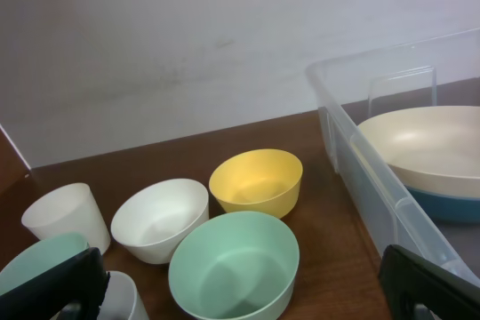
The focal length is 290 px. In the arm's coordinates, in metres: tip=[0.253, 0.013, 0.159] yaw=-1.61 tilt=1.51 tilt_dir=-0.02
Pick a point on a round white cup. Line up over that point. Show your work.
Round white cup: at (66, 201)
Spot straight below the gripper: below the picture
Gap right in the picture: about -0.257 m
Gap up in the picture: about 0.223 m
Picture right, in the arm's axes = (cos(yaw), sin(yaw)) = (cos(-1.61), sin(-1.61)) = (-0.039, -0.999)
Picture up, in the arm's axes = (-sin(yaw), cos(yaw)) = (0.999, -0.039)
Move = gap right * picture right + gap up * picture up = -0.257 * (-0.039, -0.999) + 0.223 * (0.999, -0.039) = (0.233, 0.248) m
Target = tip + move = (0.253, 0.013) + (0.233, 0.248) = (0.486, 0.261) m
Length of the move = sqrt(0.233^2 + 0.248^2) = 0.340 m
Already lined up (within 0.02 m)? 0.340 >= 0.02, so no
